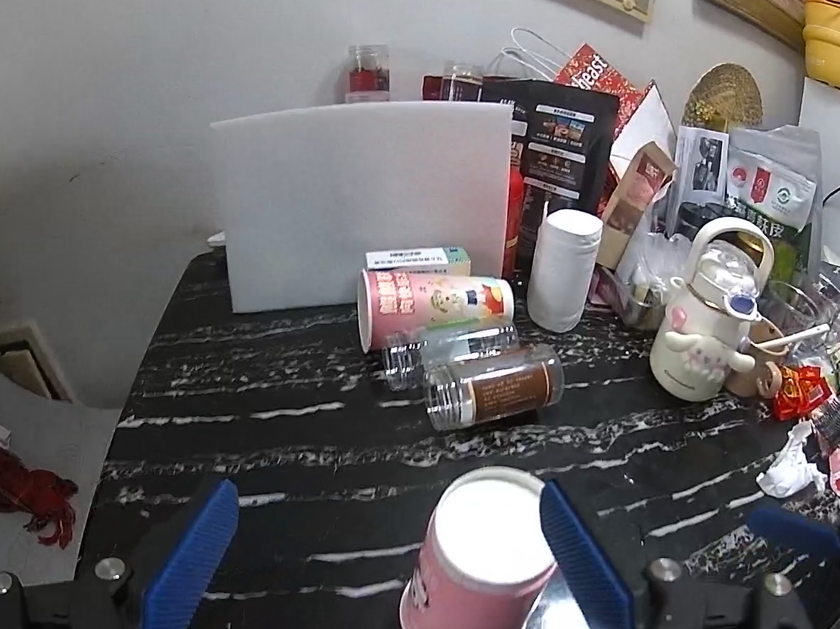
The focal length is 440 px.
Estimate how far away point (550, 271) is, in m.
0.473
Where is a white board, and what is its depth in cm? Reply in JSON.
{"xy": [317, 189], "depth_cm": 48.4}
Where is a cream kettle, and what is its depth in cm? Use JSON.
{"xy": [711, 311], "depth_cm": 33.7}
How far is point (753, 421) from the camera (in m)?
0.375
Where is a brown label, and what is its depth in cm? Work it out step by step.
Location: (513, 391)
Endpoints: (505, 370), (514, 413)
Size in the image = √((514 - 505)² + (413 - 370)²) = 44 px
Physical size ≈ 3.9 cm
Distance from the camera = focal length × physical size / size in the image = 440 × 3.9 / 44 = 39.0 cm
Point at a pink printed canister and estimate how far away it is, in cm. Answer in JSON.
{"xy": [486, 564], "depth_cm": 16.3}
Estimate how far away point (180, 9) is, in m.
0.458
